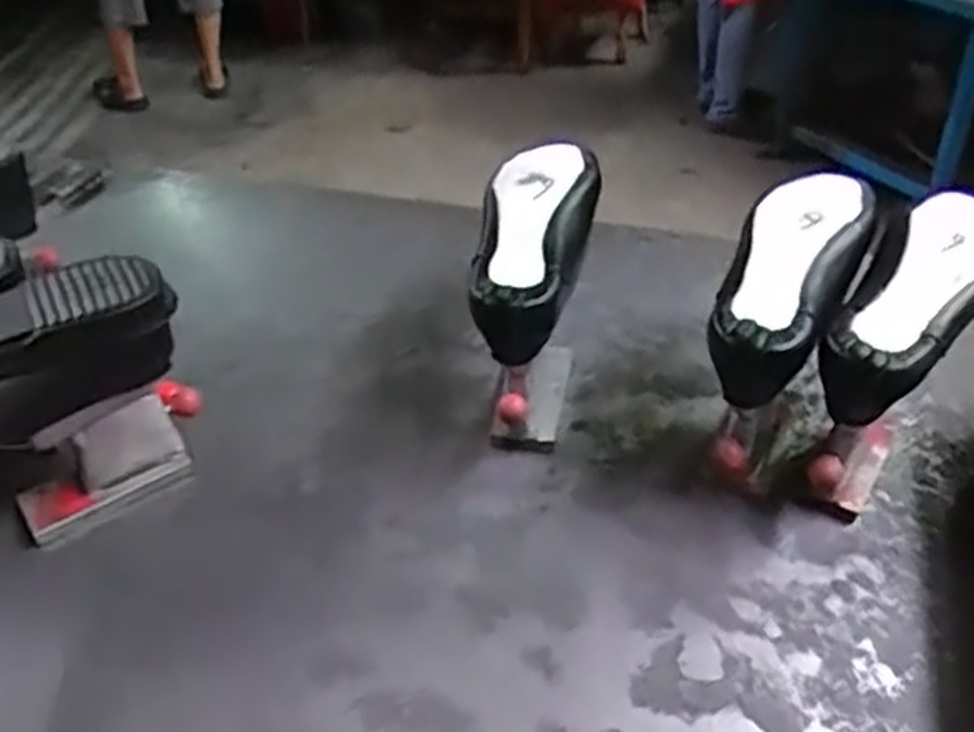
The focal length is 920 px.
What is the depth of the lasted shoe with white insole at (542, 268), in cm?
85.3
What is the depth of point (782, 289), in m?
0.746
